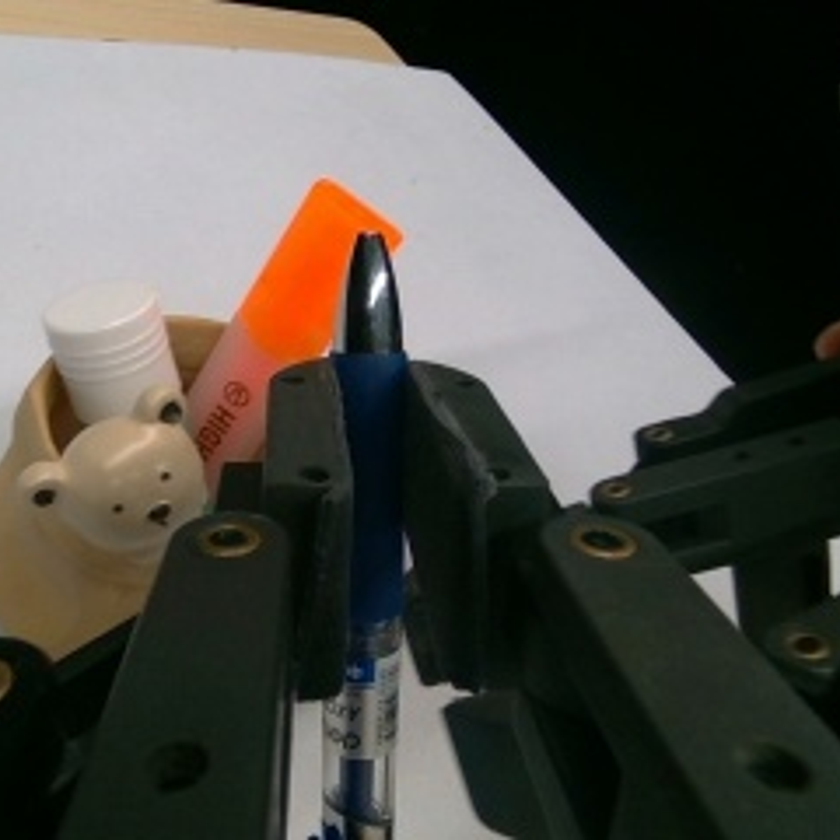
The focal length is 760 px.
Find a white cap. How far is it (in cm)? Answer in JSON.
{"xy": [103, 323], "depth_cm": 16.1}
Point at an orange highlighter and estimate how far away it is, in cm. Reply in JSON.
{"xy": [278, 330], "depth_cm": 18.6}
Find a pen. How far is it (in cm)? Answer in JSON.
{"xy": [365, 355], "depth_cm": 9.5}
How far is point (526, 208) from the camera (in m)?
0.493
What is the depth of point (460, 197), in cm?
46.5
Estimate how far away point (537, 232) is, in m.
0.480
